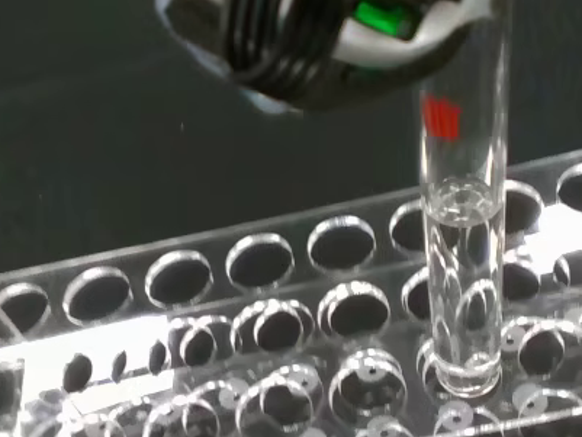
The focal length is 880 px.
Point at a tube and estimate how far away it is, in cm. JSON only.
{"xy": [463, 99], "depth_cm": 15.0}
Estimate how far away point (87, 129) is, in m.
0.408
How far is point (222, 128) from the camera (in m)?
0.395
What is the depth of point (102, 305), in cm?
28.6
